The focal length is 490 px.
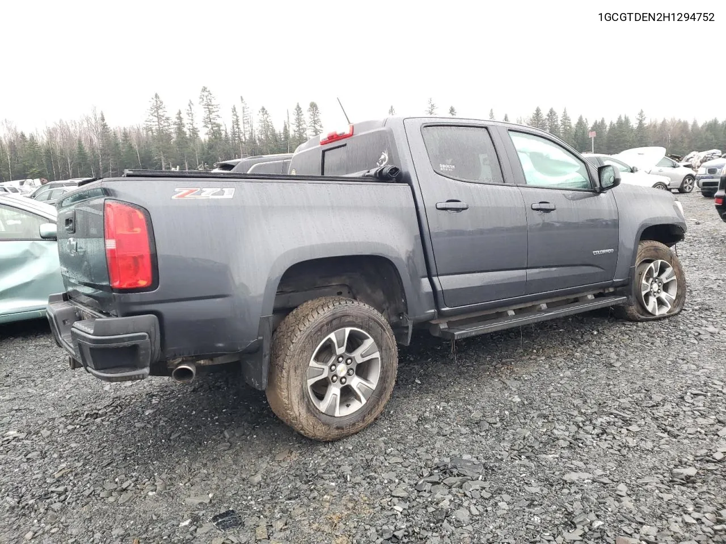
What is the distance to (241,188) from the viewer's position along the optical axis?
2494mm

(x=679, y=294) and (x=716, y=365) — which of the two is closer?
(x=716, y=365)

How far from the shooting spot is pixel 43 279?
16.5 ft

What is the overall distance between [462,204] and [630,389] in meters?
1.70

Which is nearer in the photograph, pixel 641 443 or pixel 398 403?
pixel 641 443

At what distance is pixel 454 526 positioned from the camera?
209 cm

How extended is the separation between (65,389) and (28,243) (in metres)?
2.06

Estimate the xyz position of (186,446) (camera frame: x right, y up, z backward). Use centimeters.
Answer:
(-103, -102, -287)

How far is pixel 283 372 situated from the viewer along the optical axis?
2.62 metres

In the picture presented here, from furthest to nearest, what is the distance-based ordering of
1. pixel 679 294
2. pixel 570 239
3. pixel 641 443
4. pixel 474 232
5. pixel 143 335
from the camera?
pixel 679 294 → pixel 570 239 → pixel 474 232 → pixel 641 443 → pixel 143 335

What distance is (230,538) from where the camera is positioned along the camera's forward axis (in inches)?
82.2

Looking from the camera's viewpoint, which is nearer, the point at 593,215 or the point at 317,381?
the point at 317,381

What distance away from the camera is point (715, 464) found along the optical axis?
2.42 m

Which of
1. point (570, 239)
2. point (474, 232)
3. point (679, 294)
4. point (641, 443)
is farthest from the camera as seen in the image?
point (679, 294)

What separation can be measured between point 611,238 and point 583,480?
2.51m

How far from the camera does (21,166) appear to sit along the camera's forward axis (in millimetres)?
68688

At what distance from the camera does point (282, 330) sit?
107 inches

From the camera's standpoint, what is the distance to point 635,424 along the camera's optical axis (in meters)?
2.86

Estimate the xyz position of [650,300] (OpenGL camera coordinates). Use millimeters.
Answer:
(2768, -270, -4727)

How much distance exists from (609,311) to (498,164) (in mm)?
2267

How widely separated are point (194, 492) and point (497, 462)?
1.54m

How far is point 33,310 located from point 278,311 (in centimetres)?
344

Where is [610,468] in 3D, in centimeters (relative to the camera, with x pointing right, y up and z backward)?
(123, -98, -244)
